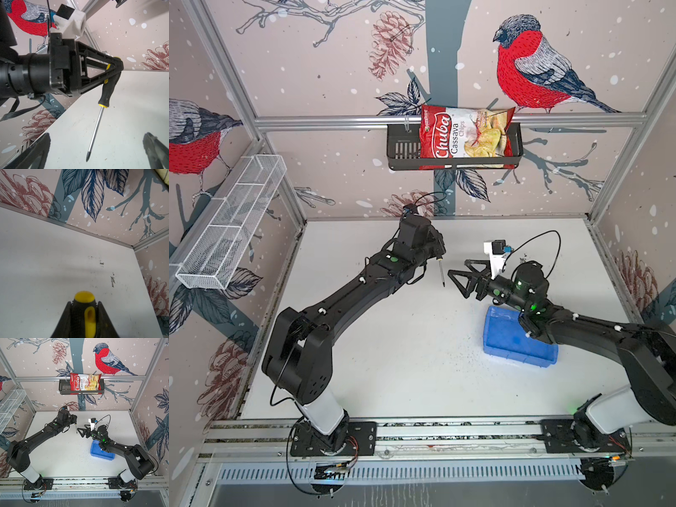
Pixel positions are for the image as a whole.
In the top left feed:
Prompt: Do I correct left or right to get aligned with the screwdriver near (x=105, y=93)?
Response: right

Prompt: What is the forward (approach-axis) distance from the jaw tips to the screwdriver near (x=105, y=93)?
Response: 6.4 centimeters

